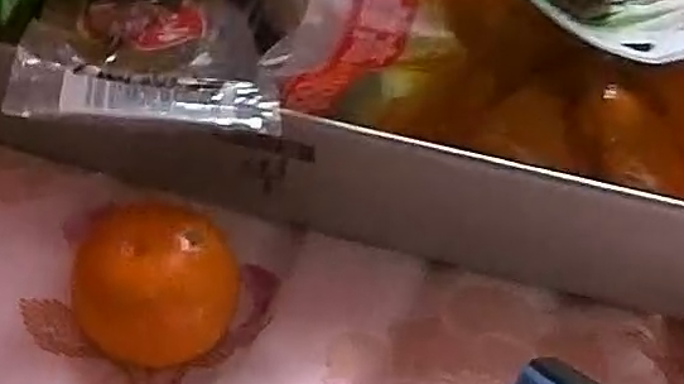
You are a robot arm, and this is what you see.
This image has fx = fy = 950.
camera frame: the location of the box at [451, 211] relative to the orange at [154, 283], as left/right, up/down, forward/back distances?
right by 61 millimetres, then up by 13 millimetres, then forward by 8 millimetres
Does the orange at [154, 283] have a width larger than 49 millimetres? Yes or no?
no
